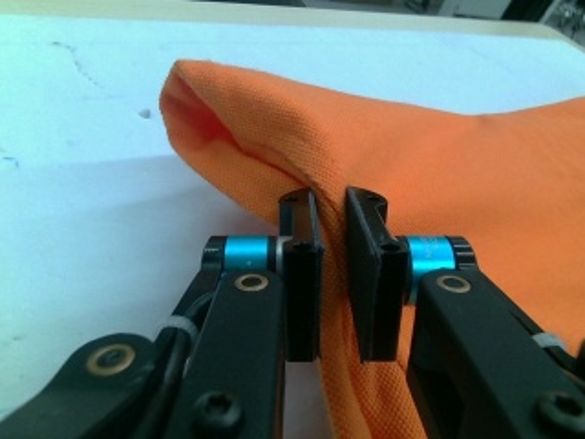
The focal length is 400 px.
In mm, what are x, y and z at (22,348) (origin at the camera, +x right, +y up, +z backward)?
(-74, -35, -108)

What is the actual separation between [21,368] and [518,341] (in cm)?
11.8

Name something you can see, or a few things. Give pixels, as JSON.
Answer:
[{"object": "orange cloth", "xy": [492, 183]}]

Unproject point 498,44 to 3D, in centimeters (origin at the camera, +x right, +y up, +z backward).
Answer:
(20.7, 17.6, -39.6)

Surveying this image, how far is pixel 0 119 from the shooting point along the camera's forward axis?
0.160 m

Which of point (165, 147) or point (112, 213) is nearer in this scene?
point (112, 213)

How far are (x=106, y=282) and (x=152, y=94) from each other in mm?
109

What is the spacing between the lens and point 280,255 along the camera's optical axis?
3.30 inches

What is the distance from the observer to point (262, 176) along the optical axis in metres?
0.120

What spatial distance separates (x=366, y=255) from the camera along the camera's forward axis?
85mm

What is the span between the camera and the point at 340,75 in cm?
26.2

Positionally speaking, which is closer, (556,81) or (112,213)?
(112,213)

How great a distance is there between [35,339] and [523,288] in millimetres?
182

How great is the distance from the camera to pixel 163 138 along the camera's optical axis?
17.9 cm

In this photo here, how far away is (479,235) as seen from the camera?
0.181 m

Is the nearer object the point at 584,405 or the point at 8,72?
the point at 584,405

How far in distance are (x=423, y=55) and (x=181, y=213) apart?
26.2 cm

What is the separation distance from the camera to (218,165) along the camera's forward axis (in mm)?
131
